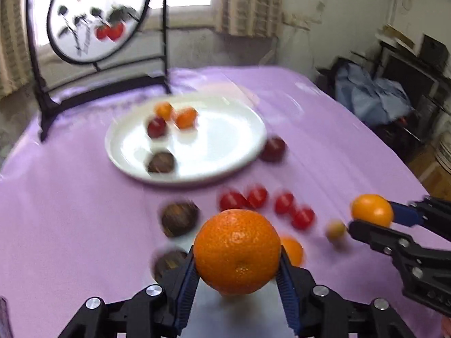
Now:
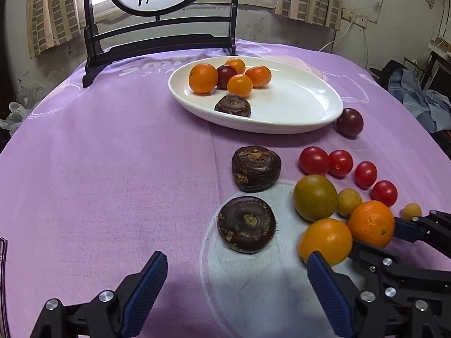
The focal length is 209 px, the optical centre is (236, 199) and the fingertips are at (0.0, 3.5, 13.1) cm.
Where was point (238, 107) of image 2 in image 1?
[162, 163]
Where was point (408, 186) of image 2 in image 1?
[337, 199]
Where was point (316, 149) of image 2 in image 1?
[228, 194]
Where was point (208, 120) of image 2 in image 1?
[139, 180]
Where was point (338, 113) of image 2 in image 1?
[260, 147]
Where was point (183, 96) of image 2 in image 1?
[118, 157]
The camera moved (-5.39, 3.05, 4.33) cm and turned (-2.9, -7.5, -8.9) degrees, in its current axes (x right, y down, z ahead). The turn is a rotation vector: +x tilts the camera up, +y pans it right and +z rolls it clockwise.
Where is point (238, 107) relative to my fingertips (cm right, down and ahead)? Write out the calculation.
Same point in image 1: (162, 163)
Lens distortion: too large to triangulate
Depth ≈ 21.9 cm
Right of the camera ≈ 0.3 cm
Down from the camera ≈ -10.5 cm
Offset = (right, down, depth) - fingertips = (0.3, -10.5, 21.9) - (0.0, 3.5, 13.1) = (0.3, -14.0, 8.8) cm
Between the fingers? no
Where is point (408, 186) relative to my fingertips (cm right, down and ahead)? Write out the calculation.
Same point in image 1: (337, 199)
Lens distortion: too large to triangulate
Depth ≈ 21.3 cm
Right of the camera ≈ 23.3 cm
Down from the camera ≈ -1.8 cm
Offset = (right, down, depth) - fingertips = (23.3, -1.8, 21.3) - (0.0, 3.5, 13.1) = (23.3, -5.3, 8.2) cm
Between the fingers? no
